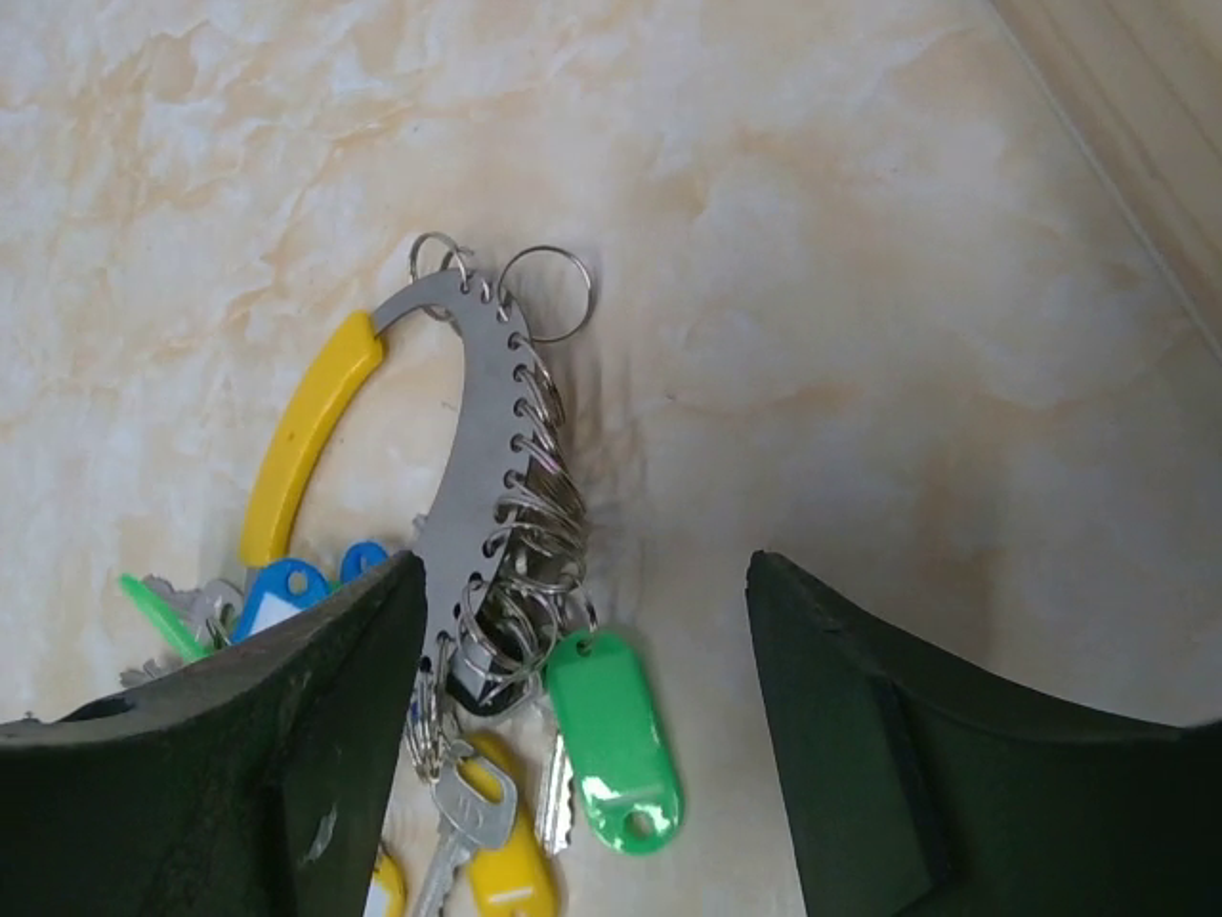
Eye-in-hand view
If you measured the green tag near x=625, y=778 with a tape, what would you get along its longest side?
It's 48 millimeters long.

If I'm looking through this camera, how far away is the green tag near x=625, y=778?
The green tag near x=625, y=778 sits about 158 millimeters away.

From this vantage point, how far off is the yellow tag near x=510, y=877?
It's 169 millimeters away.

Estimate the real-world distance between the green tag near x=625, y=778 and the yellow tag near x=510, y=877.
39 millimeters or so.

